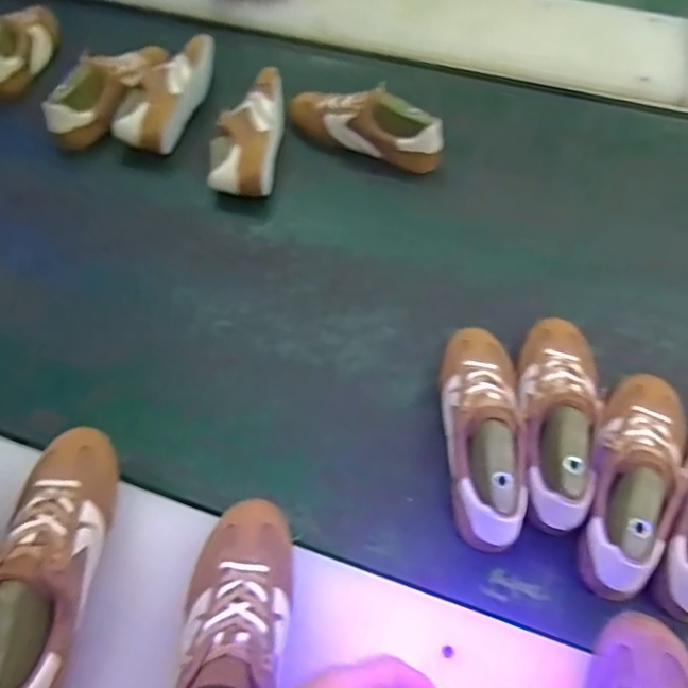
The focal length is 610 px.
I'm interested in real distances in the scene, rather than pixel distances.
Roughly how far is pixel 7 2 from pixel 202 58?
20.96 inches

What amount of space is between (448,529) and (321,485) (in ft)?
0.453

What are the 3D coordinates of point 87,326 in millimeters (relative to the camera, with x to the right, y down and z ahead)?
(-356, -24, 852)

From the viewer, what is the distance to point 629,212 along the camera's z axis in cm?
83.1

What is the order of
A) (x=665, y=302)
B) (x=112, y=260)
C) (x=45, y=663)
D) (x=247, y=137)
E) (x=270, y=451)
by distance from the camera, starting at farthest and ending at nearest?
1. (x=112, y=260)
2. (x=247, y=137)
3. (x=665, y=302)
4. (x=270, y=451)
5. (x=45, y=663)

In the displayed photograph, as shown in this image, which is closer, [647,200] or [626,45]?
[647,200]

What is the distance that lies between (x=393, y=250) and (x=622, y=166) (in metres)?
0.358

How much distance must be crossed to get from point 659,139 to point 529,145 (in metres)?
0.181

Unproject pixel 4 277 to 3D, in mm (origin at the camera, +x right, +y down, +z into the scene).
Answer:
(-520, -102, 940)

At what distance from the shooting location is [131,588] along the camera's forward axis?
550mm

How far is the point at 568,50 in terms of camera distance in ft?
3.435

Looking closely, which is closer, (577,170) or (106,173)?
(577,170)

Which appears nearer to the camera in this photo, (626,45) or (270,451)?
(270,451)

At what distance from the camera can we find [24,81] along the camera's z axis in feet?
3.441

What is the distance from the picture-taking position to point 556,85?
1.077 metres

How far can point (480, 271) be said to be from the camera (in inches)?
32.10

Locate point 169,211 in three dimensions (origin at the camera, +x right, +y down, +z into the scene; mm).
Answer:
(-271, -205, 954)

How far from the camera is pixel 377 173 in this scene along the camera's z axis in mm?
924

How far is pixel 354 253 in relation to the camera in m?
0.829

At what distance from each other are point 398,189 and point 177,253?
1.114 feet

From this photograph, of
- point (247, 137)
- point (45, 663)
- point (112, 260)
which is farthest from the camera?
point (112, 260)

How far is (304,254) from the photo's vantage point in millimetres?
828

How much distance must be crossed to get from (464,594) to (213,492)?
0.264 metres
